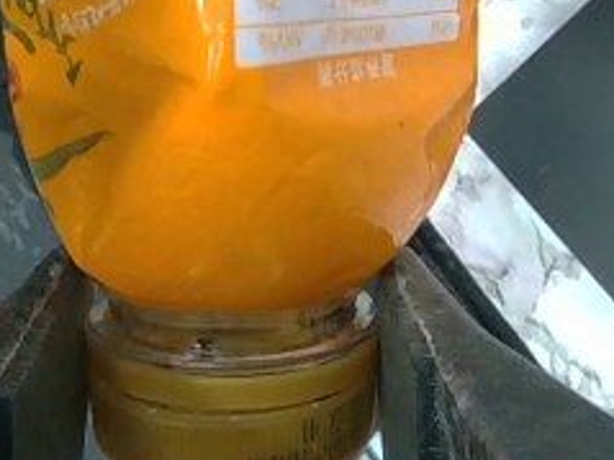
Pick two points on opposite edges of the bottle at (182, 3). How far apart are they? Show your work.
True size ~ 5.5 cm
Edge pixels: (1, 3), (476, 3)
Size in pixels = 476 - 1 = 475 px
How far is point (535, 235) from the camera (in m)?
0.336
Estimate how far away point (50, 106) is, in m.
0.112
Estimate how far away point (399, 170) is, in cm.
11.4
